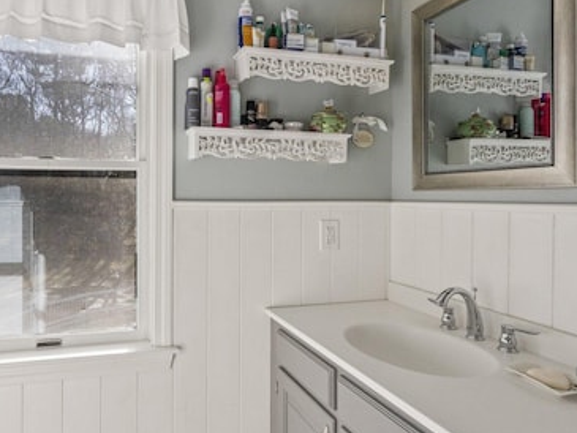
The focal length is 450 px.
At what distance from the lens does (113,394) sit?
1631 millimetres

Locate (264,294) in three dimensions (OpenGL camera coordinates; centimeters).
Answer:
(-11, -31, -185)

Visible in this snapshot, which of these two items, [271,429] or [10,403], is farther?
[271,429]

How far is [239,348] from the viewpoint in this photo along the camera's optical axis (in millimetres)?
1832

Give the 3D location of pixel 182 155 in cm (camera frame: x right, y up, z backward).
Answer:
(-42, 24, -170)

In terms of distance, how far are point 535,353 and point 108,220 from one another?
4.78ft

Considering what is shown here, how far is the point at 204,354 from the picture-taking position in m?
1.78

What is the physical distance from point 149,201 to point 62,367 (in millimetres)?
675

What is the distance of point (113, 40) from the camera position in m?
1.49

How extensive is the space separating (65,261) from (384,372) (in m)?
1.17

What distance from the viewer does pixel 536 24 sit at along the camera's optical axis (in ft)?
4.70

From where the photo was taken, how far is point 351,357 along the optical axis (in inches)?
52.3

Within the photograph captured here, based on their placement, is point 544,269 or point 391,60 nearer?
point 544,269

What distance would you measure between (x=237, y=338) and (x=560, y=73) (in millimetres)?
1370

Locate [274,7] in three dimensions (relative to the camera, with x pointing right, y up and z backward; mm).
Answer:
(-66, 854, -1819)

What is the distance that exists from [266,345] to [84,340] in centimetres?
72

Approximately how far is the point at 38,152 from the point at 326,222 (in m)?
1.17

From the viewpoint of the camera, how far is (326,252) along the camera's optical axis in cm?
194

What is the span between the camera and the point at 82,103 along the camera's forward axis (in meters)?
1.60

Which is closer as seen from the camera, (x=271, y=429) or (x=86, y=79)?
(x=86, y=79)

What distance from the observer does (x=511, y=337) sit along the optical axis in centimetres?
145
